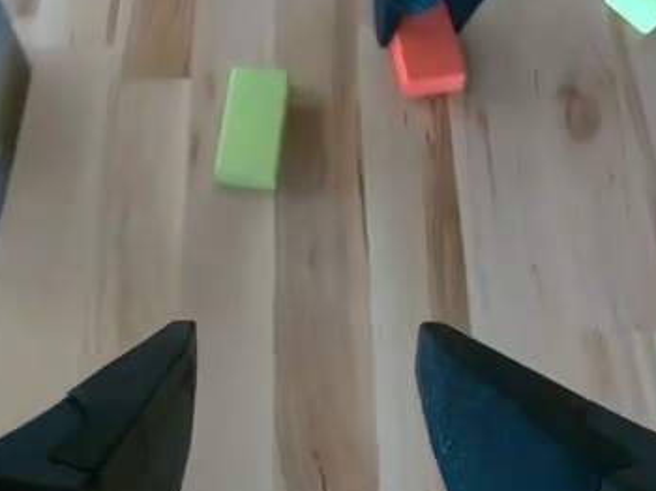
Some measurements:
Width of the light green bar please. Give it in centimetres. 2.9
